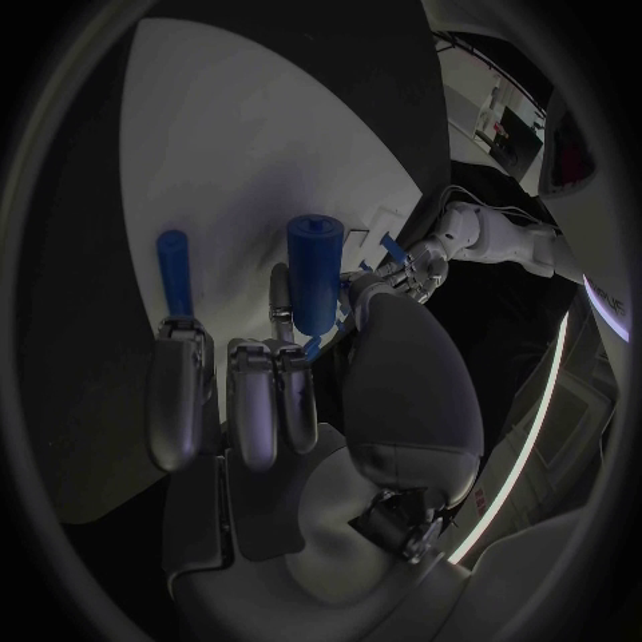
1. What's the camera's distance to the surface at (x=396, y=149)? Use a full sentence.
The range from the camera to the surface at (x=396, y=149) is 0.137 m.
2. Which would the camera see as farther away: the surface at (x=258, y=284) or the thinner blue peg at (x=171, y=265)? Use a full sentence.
Seen from the camera, of the surface at (x=258, y=284) and the thinner blue peg at (x=171, y=265) the further one is the surface at (x=258, y=284).
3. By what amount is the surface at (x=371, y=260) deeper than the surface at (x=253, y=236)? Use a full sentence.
Compared with the surface at (x=253, y=236), the surface at (x=371, y=260) is farther from the lens by 0.191 m.
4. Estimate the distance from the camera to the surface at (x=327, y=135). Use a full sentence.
The surface at (x=327, y=135) appears at a camera distance of 0.088 m.
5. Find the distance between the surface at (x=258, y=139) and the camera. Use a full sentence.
Relative to the camera, the surface at (x=258, y=139) sits at a depth of 0.067 m.
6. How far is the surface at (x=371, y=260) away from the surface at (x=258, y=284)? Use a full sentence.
The 3D distance between the surface at (x=371, y=260) and the surface at (x=258, y=284) comes to 0.219 m.
